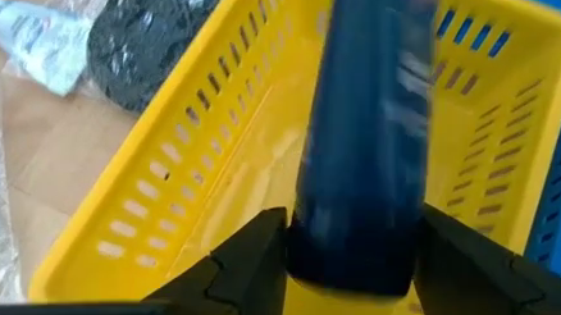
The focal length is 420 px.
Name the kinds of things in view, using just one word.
Containers
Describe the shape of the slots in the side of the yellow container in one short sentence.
The slots are narrow and elongated.
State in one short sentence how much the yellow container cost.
I can't tell its price from a photo.
The spot at pixel <13, 50> is how far from the camera? A rough figure will do. Spell it out.
nineteen centimetres
In the actual world, the spot at pixel <534, 188> is how far from the spot at pixel <345, 311>? A rough figure will do. Spell it out.
eight centimetres
